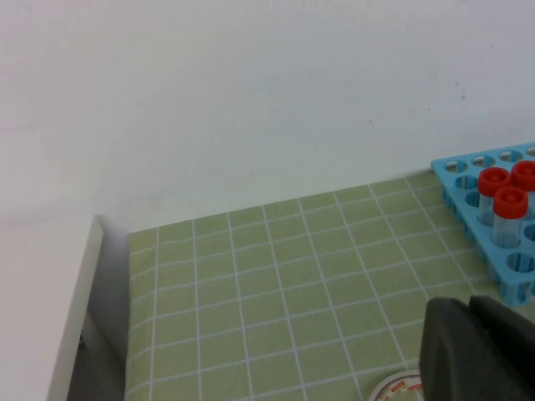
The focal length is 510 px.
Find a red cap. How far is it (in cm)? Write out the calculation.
Pixel: (510, 205)
Opposite edges: (510, 186), (510, 218)
Size in pixels = 218 - 186 = 32 px
Actual size: about 3.3 cm
Distance from the camera = focal length * actual size / size in pixels = 510 * 3.3 / 32 = 52.6 cm
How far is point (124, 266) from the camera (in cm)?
79.2
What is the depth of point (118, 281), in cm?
80.8
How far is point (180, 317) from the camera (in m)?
0.61
